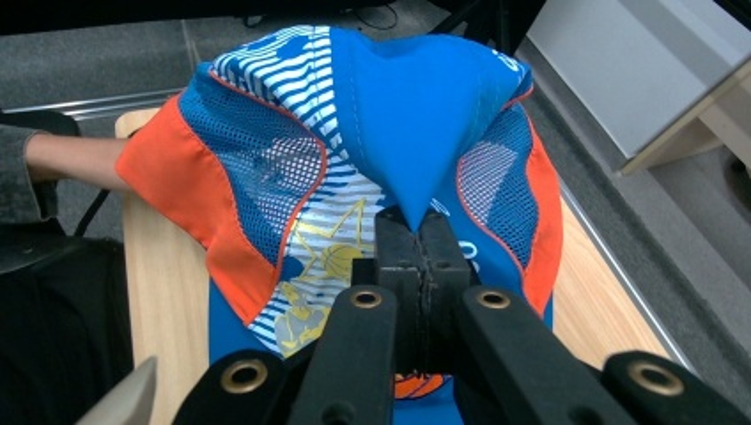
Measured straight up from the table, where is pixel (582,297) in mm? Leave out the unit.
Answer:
0
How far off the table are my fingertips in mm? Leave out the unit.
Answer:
349
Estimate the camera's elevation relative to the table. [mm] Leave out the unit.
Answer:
447
